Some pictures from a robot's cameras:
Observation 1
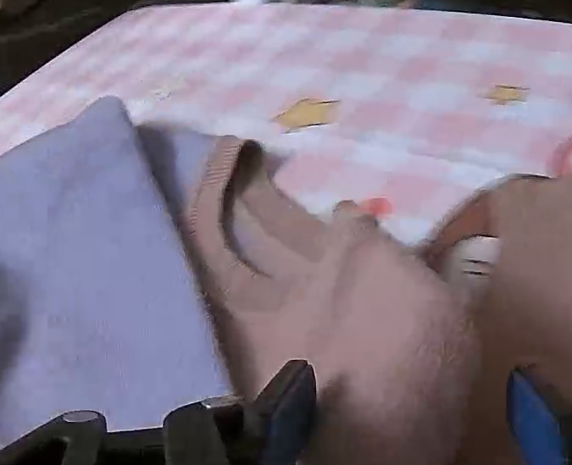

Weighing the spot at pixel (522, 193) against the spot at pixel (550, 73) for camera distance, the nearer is the spot at pixel (522, 193).
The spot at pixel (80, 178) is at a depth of 0.281 m.
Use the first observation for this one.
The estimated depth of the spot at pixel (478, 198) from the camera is 0.259 m.
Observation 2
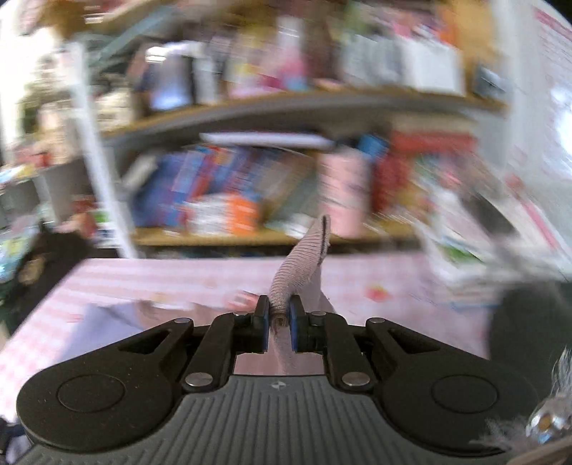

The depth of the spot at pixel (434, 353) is 0.059 m.
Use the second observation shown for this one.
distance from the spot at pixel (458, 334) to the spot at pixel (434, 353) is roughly 0.357 m
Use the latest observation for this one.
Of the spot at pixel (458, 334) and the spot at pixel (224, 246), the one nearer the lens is the spot at pixel (458, 334).
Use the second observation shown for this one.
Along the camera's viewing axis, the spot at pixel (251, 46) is 0.446 m out.
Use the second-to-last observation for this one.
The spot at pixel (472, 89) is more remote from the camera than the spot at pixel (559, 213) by 0.094 m.
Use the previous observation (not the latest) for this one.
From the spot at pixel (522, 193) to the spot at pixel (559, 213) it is 0.022 m.
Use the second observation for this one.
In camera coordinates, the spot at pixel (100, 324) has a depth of 0.388 m.
